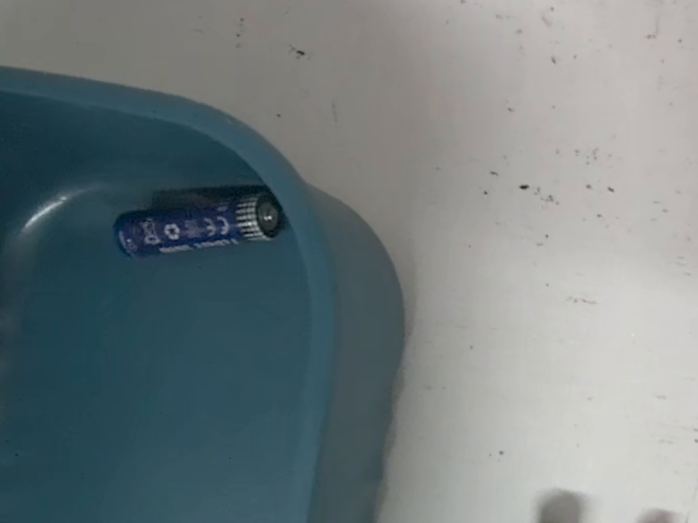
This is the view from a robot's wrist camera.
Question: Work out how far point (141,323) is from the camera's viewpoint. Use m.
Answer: 0.257 m.

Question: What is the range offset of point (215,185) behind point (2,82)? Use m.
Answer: 0.044 m.

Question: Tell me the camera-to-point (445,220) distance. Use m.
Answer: 0.215 m.

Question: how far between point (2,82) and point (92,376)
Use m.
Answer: 0.097 m.

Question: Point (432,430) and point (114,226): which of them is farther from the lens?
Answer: Point (114,226).

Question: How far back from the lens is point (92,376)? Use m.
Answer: 0.263 m.

